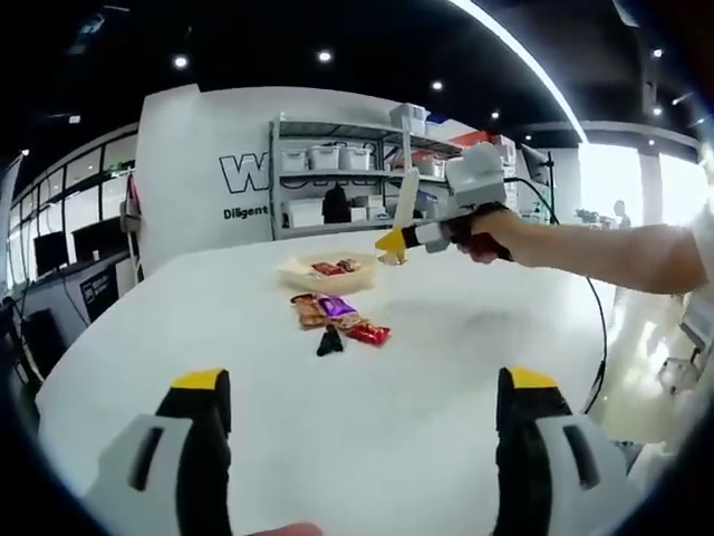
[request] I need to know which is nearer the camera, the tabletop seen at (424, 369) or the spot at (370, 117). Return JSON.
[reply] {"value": "tabletop seen at (424, 369)"}
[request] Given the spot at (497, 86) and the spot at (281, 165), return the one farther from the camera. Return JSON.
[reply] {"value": "spot at (497, 86)"}
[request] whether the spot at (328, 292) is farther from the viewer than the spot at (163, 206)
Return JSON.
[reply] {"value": false}
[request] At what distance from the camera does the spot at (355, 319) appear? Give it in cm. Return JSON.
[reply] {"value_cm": 29}
